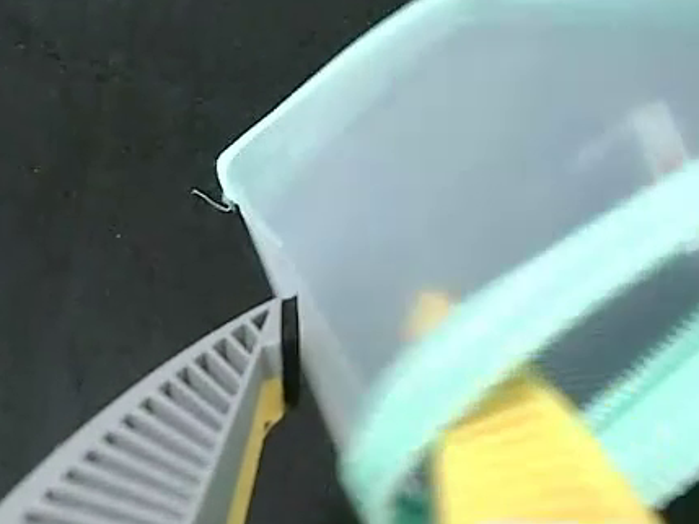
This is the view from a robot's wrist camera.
the spot at pixel <266, 410> distance to camera: 11.1cm
larger camera distance the spot at pixel <224, 360> or the spot at pixel <233, 148>: The spot at pixel <233, 148>
nearer to lens (the spot at pixel <685, 371> / the spot at pixel <79, 127>): The spot at pixel <685, 371>
the spot at pixel <79, 127> to the spot at pixel <233, 148> straight line: 6.0cm
estimated depth of the spot at pixel <189, 454>: 9.4cm
the spot at pixel <442, 410> camera range: 9.9cm
point-to-point distance the spot at pixel <685, 371>–the spot at pixel <224, 360>: 6.9cm
